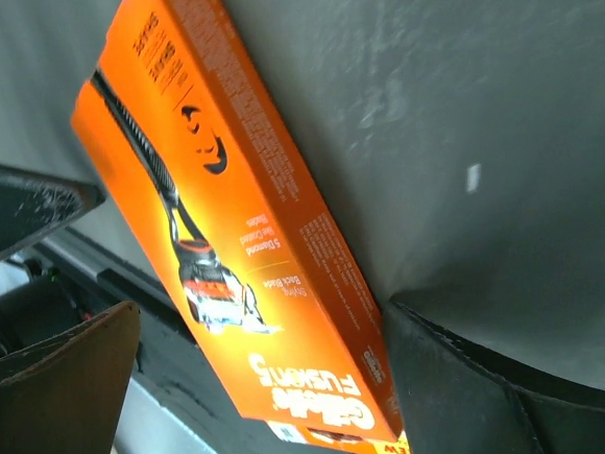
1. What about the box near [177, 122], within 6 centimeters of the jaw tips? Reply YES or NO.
NO
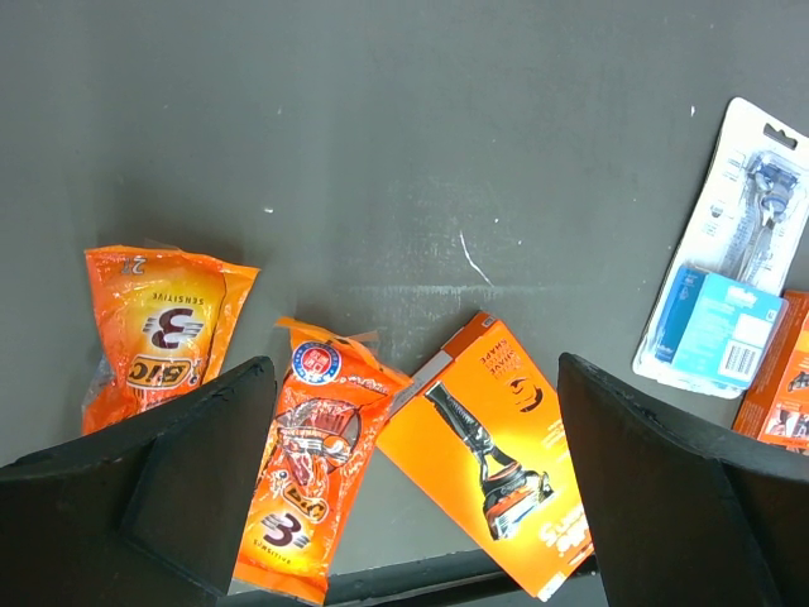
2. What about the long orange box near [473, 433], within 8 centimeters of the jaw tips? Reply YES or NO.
NO
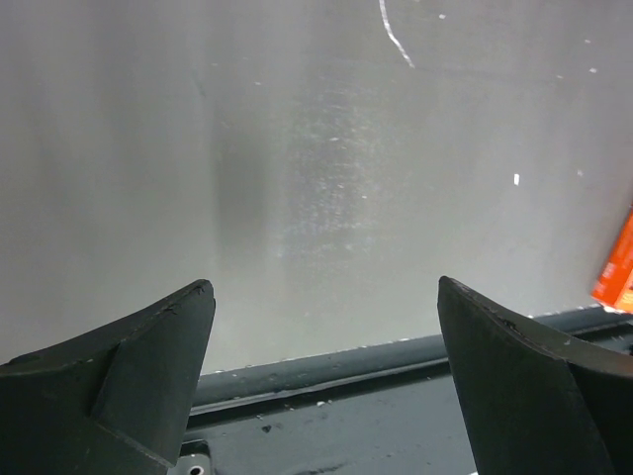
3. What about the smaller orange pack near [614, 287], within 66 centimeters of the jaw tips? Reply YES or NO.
YES
